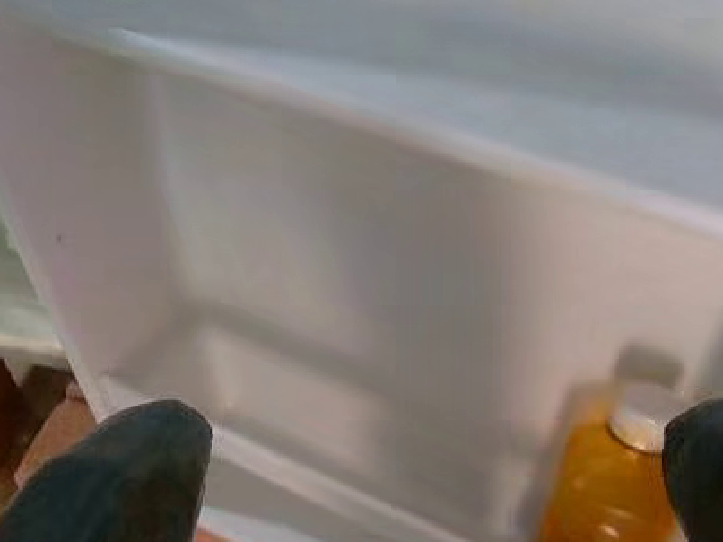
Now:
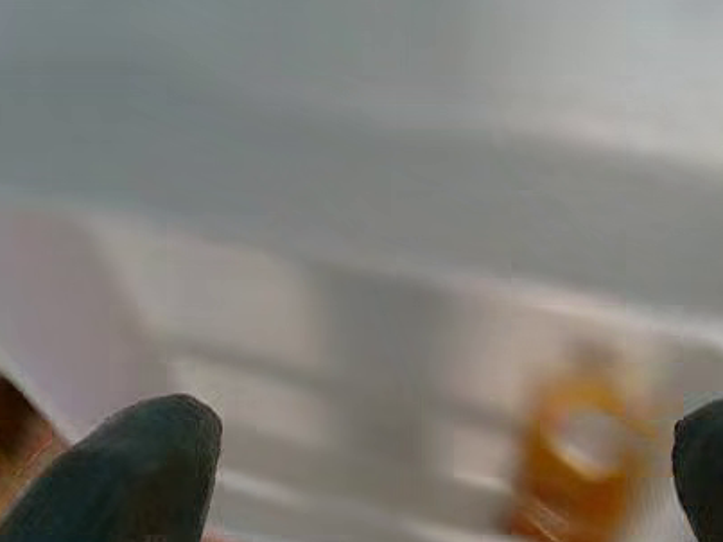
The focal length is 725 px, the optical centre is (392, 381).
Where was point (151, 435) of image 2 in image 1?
on the gripper
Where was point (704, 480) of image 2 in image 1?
on the gripper
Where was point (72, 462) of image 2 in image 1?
on the gripper
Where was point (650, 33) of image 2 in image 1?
out of view
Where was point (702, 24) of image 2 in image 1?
out of view
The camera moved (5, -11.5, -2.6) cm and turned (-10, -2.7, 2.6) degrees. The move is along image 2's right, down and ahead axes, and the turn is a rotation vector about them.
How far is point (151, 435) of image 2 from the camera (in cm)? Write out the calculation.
Match in image 1: it moves with the camera, so can't triangulate
Depth by eye ≈ 8.3 cm
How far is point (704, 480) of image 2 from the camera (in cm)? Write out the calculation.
Match in image 1: it moves with the camera, so can't triangulate
Depth by eye ≈ 9.5 cm
